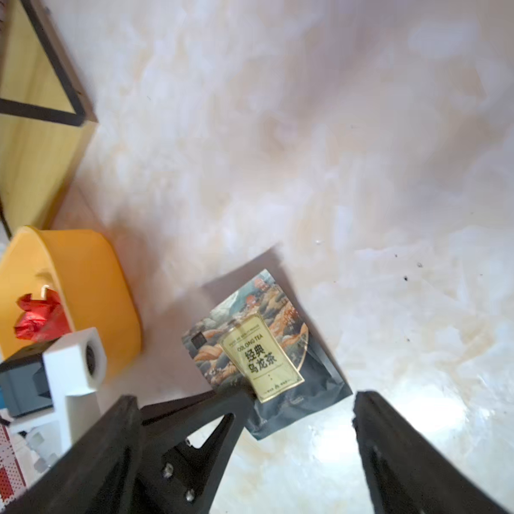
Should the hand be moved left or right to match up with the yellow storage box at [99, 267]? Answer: left
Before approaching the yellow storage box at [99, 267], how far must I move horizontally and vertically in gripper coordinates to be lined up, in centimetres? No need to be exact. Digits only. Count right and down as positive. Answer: (-14, 4)
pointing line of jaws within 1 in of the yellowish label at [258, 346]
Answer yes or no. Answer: no
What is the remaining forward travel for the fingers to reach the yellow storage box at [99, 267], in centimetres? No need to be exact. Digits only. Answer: 17
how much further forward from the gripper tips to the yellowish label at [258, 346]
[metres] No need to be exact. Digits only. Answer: 0.09
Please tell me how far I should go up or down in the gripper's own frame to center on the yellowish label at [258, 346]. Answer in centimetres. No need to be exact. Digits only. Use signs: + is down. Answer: 5
